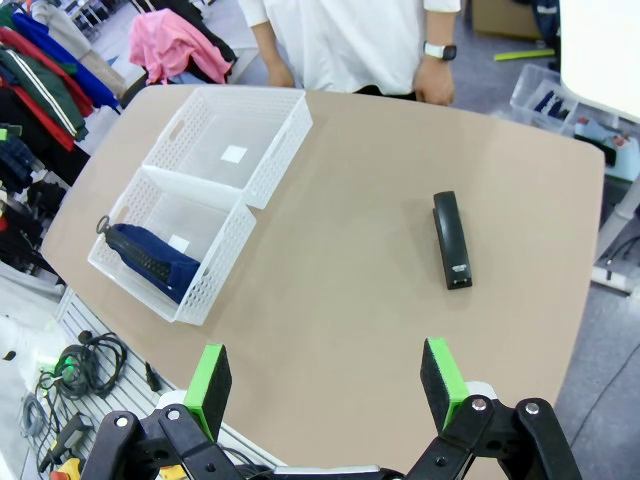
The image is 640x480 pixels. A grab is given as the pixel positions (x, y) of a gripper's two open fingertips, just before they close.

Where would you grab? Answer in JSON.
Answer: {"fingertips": [[432, 245], [470, 239]]}

